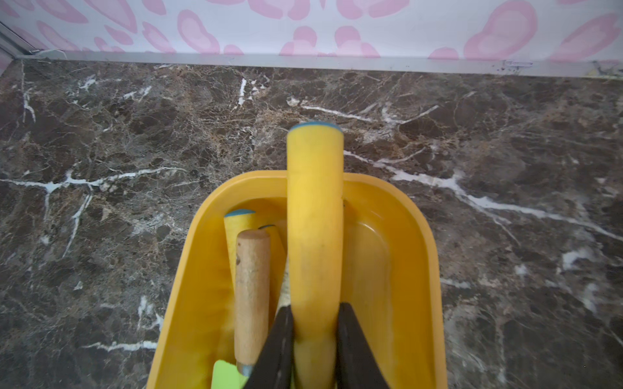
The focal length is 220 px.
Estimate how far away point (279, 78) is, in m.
0.276
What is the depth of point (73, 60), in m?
0.363
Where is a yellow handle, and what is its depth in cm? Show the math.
Position in the image: (314, 139)
Edge pixels: (288, 255), (342, 255)
Span in pixels = 342 - 288 = 54 px
Physical span ≈ 2.1 cm
Distance from the camera = focal length * physical span / span in pixels = 220 * 2.1 / 54 = 8.6 cm
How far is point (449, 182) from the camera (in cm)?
20.2
